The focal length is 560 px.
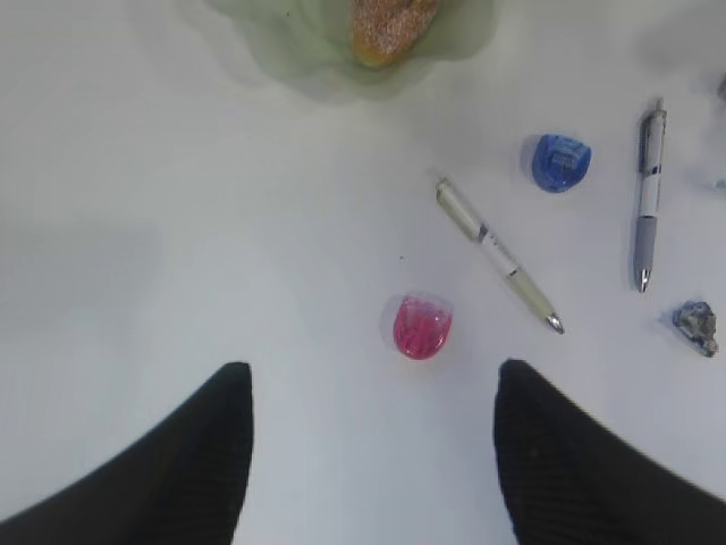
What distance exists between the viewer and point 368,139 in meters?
0.42

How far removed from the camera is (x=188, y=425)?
90 mm

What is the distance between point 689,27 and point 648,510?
18.83 inches

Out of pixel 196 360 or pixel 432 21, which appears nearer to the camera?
pixel 196 360

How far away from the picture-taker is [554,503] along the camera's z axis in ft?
0.29

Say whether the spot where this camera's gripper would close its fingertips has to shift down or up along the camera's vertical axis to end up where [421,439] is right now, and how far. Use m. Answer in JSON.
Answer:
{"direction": "down", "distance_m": 0.098}

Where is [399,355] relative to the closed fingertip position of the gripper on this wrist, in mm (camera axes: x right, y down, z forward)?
(24, 41, 277)

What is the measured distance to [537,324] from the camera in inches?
15.83

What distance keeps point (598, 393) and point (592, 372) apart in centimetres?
1.4

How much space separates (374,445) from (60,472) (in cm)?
21.4

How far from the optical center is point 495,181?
0.42m

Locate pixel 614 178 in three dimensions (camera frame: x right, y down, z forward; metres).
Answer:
(0.187, -0.056, 0.419)

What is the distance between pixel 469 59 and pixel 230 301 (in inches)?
10.11

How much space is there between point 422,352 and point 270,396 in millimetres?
111

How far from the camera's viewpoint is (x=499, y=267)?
404mm

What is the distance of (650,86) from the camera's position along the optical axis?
1.414 feet

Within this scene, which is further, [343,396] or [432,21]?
[432,21]

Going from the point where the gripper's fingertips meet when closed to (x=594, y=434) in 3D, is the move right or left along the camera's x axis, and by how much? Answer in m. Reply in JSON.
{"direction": "right", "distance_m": 0.034}

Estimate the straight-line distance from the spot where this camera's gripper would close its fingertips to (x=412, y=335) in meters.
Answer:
0.27

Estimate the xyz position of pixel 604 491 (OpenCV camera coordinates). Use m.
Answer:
(0.031, 0.031, 0.073)

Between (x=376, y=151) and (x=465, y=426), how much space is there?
0.685ft

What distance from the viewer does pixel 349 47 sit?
16.00 inches

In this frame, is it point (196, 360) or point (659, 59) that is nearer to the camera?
point (196, 360)

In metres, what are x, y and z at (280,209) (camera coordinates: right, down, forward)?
(-0.061, -0.033, 0.412)

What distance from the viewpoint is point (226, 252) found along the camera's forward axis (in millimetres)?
407
